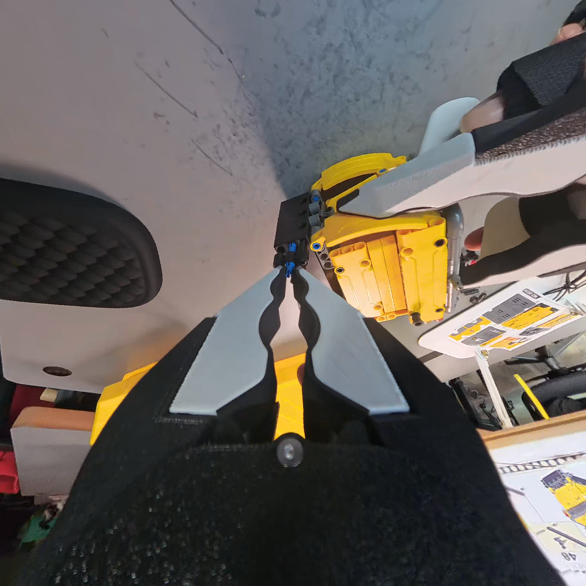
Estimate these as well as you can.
[request] Find the depth of the model located at (x=390, y=260).
[A] 4 inches
[B] 9 inches
[C] 6 inches
[D] 3 inches
[reply] [C]
[request] The instruction sheet located at (x=507, y=320) is how far from the camera?
[A] 3 inches
[B] 14 inches
[C] 5 inches
[D] 9 inches
[reply] [B]
[request] Find the depth of the spot at pixel (x=179, y=383).
[A] 3 inches
[B] 4 inches
[reply] [A]
[request] What's the range from the camera to the spot at pixel (x=8, y=508)?
[A] 110 inches
[B] 56 inches
[reply] [A]
